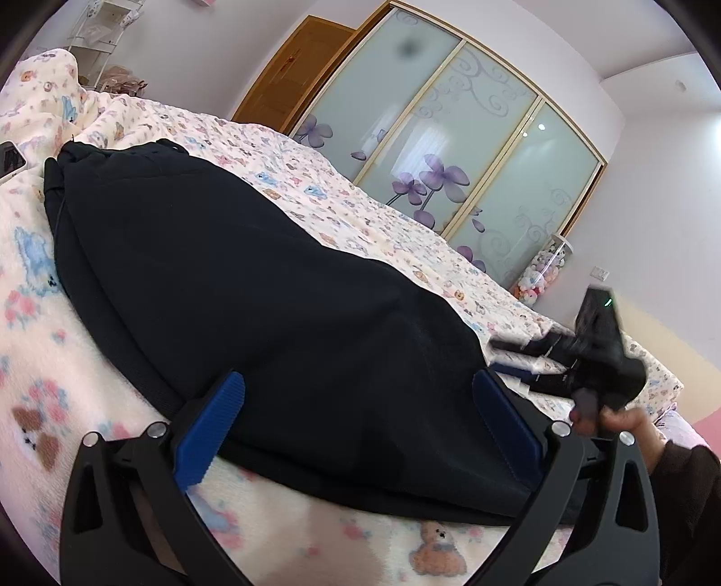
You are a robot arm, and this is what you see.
- So how far away from us is the black pants @ (253, 280) in this picture? In cm, please.
- 15.8 cm
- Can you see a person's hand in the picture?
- Yes, a hand is visible.
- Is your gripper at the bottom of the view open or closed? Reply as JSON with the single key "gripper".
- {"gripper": "open"}
- Need to know if point (317, 351) is further from the camera than point (524, 316). Return a boolean.
- false
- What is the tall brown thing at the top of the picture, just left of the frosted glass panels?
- A wooden door
- In this image, which is closer: point (517, 322) or point (143, 350)?
- point (143, 350)
